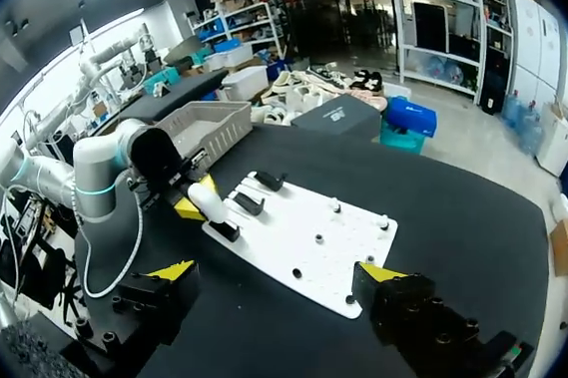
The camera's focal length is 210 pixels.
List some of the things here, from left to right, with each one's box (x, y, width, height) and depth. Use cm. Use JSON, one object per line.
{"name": "gray plastic crate", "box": [156, 102, 97, 69], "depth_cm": 47.3}
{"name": "white pegboard", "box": [203, 173, 195, 146], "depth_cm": 29.7}
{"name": "black plastic clip", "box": [209, 221, 32, 21], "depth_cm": 30.4}
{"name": "white storage bin", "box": [222, 66, 47, 35], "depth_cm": 162.0}
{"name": "white storage bin", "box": [222, 44, 32, 23], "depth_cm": 233.8}
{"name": "black plastic clip", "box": [233, 191, 33, 24], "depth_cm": 35.1}
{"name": "black plastic clip", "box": [255, 171, 32, 20], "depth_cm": 36.9}
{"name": "dark gray box", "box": [291, 94, 90, 47], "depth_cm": 76.1}
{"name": "teal plastic bin", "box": [379, 120, 46, 35], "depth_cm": 111.4}

